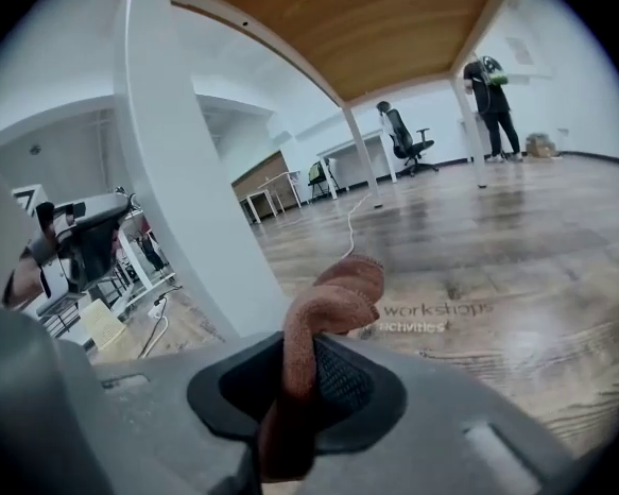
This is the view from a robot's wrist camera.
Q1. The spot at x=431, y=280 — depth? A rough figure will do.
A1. 28cm

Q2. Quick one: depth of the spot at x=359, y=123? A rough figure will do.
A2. 249cm

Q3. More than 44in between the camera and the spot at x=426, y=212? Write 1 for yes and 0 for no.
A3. 0

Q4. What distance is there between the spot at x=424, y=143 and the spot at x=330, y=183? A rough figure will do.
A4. 153cm

